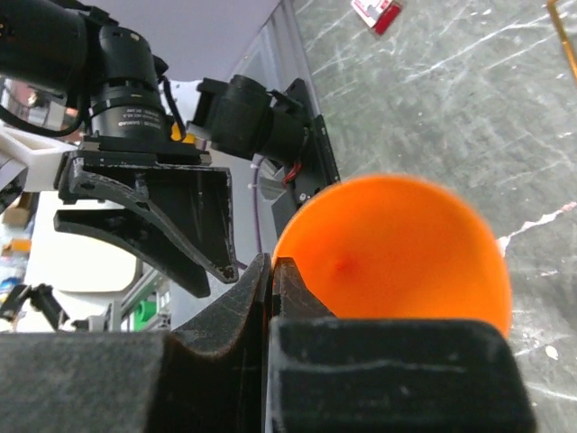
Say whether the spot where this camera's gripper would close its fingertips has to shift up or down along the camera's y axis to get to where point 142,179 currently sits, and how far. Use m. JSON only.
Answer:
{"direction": "up", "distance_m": 0.041}

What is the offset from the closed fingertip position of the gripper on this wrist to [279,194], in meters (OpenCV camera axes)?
(-0.007, -0.048, 0.391)

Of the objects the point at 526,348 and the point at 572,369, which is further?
the point at 526,348

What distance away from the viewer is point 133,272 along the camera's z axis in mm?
2503

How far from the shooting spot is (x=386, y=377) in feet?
0.10

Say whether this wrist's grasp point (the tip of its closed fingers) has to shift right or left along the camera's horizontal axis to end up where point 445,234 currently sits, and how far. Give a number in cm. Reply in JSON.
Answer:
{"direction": "right", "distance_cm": 6.6}

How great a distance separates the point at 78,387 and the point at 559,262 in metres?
0.31

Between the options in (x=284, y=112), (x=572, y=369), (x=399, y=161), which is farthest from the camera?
(x=284, y=112)

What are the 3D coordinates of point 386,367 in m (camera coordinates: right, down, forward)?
(0.008, 0.012, 0.031)

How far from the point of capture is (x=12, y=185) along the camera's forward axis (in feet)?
0.79

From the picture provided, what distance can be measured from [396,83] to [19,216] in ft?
9.73

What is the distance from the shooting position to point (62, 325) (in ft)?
3.11

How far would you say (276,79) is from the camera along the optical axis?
0.62m

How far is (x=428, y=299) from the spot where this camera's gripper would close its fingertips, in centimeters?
6.7

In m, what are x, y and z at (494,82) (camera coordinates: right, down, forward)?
(0.173, -0.112, 0.323)

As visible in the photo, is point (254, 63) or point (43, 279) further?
point (43, 279)

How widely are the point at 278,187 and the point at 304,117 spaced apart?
0.331 ft

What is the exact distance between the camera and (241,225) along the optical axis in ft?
2.00

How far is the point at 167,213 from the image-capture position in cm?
25.1

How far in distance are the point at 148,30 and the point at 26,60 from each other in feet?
1.54

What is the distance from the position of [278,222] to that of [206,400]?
484 mm

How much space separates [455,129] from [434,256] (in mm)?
226

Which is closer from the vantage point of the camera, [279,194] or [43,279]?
[279,194]

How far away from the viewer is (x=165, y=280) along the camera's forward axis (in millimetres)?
832

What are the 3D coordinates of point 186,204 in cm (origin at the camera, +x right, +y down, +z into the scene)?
(-6.7, -0.8, 25.8)

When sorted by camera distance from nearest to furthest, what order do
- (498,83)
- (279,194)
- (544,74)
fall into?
(544,74), (498,83), (279,194)

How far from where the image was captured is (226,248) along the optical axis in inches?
10.56
